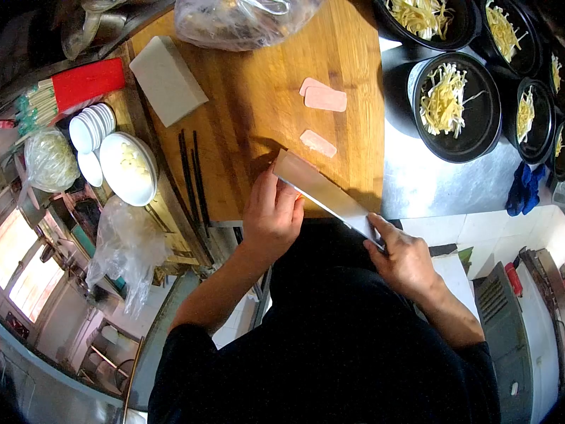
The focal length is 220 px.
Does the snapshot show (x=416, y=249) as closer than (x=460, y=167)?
Yes

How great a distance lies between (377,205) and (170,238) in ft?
1.772

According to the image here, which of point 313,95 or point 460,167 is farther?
point 460,167

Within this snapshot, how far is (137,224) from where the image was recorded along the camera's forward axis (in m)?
0.472

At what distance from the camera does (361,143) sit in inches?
13.04

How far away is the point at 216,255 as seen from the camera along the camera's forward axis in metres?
0.635

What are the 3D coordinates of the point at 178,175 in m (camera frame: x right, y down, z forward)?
(-0.230, -0.080, 0.436)

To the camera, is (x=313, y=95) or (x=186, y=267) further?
(x=186, y=267)

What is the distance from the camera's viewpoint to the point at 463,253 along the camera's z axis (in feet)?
4.371

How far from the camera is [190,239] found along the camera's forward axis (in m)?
0.548

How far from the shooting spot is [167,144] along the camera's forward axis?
391 mm

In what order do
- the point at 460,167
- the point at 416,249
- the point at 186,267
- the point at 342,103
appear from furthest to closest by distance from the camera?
the point at 186,267 > the point at 460,167 > the point at 342,103 > the point at 416,249

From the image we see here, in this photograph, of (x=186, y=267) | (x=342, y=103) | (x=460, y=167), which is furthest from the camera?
(x=186, y=267)

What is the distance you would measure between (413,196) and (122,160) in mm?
640

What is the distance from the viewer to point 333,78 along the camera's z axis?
0.277m

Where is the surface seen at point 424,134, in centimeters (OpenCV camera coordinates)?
(20.2, -10.9, 24.5)

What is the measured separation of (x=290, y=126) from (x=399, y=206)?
0.918ft

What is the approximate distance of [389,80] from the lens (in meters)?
0.289

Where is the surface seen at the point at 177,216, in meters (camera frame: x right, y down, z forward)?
(-0.263, 0.012, 0.500)

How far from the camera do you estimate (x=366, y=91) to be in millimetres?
278

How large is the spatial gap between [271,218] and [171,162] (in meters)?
0.267

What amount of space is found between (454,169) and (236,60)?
458mm

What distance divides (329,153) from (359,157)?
0.175ft
